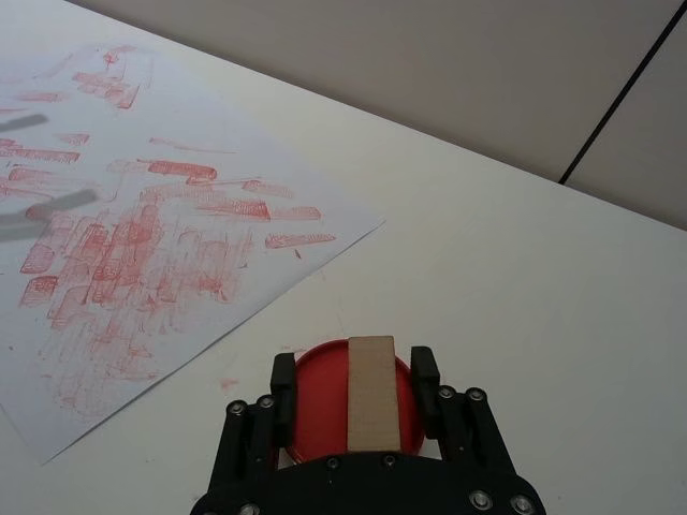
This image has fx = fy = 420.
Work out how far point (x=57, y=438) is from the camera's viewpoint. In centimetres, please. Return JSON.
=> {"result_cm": 16.3}
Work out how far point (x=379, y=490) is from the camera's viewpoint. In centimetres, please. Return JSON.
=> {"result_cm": 10.0}
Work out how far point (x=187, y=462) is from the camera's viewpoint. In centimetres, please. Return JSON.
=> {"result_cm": 16.6}
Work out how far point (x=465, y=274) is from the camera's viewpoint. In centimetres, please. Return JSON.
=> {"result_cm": 26.1}
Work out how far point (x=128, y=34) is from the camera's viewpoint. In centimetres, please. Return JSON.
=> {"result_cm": 37.5}
